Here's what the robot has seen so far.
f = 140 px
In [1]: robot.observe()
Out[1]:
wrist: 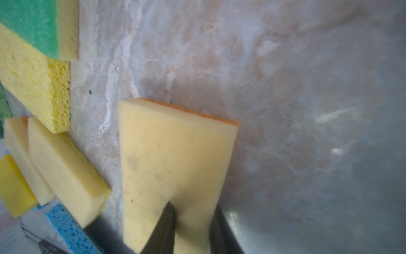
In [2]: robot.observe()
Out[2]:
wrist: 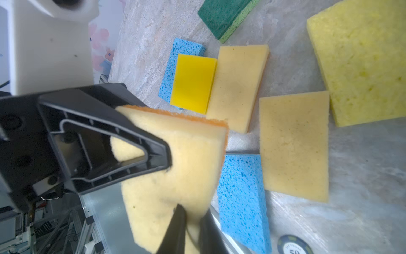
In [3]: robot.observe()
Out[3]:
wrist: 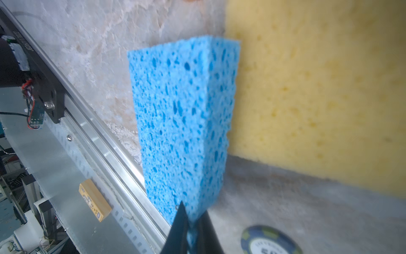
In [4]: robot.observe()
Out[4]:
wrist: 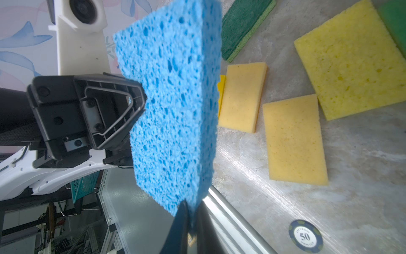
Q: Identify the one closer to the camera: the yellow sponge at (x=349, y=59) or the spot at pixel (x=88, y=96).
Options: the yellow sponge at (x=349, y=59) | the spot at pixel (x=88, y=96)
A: the spot at pixel (x=88, y=96)
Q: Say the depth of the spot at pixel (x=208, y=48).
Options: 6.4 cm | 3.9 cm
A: 6.4 cm
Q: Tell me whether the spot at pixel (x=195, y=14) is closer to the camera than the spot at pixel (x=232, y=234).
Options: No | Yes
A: Yes
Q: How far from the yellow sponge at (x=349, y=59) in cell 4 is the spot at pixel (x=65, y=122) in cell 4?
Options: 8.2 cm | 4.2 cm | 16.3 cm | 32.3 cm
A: 32.3 cm
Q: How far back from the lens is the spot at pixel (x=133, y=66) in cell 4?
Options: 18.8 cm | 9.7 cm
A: 9.7 cm
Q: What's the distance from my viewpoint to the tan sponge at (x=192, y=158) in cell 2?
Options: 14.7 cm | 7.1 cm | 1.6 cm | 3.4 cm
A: 7.1 cm
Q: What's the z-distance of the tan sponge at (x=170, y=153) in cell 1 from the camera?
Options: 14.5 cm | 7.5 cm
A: 7.5 cm
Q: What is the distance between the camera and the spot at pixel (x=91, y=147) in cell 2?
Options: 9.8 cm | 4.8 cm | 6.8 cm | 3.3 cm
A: 9.8 cm
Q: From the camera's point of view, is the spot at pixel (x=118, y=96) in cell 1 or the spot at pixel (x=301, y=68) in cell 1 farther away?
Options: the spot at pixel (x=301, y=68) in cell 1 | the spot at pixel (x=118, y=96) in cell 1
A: the spot at pixel (x=118, y=96) in cell 1
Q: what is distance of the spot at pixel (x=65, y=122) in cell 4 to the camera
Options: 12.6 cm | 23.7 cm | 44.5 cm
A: 12.6 cm
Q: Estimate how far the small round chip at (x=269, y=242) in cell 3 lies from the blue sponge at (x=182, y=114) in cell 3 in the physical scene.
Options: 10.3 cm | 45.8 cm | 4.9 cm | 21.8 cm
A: 10.3 cm
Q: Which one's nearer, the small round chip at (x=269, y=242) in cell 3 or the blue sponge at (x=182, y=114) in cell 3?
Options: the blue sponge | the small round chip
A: the blue sponge
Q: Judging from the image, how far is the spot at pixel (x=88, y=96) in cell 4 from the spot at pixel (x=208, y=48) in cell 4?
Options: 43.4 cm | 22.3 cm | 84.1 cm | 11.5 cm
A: 11.5 cm
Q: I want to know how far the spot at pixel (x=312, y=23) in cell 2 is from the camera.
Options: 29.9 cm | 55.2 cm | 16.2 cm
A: 16.2 cm
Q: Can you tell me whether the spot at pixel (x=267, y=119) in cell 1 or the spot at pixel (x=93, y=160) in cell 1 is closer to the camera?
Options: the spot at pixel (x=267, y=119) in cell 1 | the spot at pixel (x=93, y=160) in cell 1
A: the spot at pixel (x=267, y=119) in cell 1
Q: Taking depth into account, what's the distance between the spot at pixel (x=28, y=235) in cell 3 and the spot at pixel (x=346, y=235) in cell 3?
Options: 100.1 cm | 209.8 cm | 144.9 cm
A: 100.1 cm
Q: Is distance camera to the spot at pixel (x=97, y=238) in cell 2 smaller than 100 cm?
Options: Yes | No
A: Yes
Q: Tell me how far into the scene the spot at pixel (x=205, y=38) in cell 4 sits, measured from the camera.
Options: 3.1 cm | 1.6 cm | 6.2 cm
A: 6.2 cm
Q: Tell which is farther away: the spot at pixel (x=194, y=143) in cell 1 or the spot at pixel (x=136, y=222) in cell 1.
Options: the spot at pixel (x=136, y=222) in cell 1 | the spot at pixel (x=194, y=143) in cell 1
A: the spot at pixel (x=136, y=222) in cell 1
